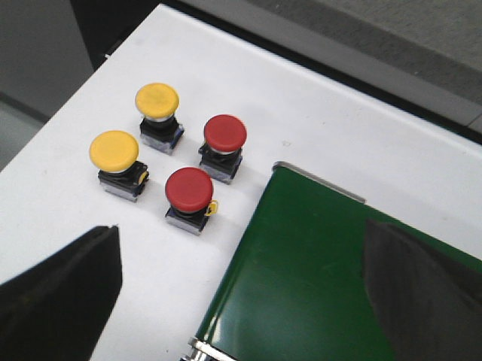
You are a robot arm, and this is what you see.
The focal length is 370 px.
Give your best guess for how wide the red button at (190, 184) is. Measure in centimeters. 3.7 centimeters
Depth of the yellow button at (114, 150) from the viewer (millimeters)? 297 millimeters
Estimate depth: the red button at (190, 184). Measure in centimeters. 29.2 centimeters
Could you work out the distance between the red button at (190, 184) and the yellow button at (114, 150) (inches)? 2.6 inches
